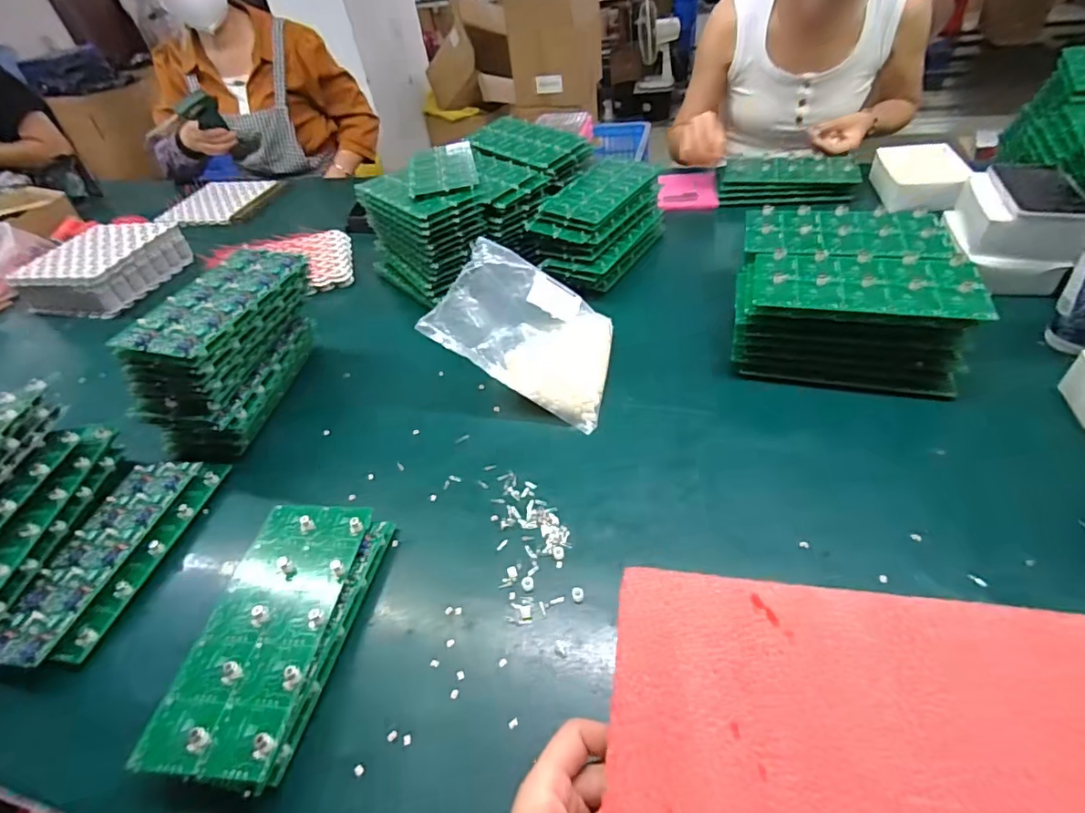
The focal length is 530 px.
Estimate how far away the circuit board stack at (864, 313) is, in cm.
65.2
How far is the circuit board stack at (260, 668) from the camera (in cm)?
45.0
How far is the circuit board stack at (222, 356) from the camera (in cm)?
66.4
